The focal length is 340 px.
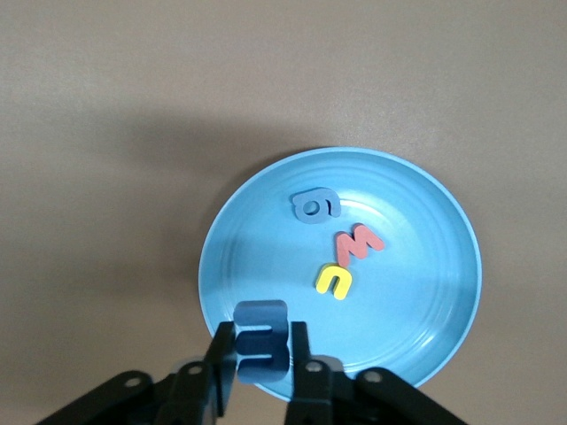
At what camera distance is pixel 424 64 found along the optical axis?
0.756ft

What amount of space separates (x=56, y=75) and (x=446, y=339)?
1.103ft

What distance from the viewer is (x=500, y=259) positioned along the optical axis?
25.6 cm

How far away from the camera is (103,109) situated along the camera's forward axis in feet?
0.794

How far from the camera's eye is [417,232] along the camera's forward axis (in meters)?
0.248

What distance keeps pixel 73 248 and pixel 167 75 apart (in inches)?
5.94

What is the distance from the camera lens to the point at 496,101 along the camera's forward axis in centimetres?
23.4

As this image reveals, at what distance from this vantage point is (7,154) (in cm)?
25.0

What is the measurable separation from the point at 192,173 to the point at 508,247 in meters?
0.241

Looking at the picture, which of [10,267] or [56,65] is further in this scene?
[10,267]

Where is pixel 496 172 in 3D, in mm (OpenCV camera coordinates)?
(151, -30, 243)

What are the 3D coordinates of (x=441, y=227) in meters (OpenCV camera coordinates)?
(0.110, 0.010, 0.241)

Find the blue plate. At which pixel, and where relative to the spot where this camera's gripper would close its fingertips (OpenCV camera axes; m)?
(425, 292), offset (0.116, -0.001, 0.092)

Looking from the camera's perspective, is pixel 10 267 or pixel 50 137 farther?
pixel 10 267

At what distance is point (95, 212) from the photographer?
258 millimetres

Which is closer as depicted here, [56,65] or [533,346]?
[56,65]

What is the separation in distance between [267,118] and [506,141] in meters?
0.169

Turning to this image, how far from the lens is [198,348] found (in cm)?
27.9
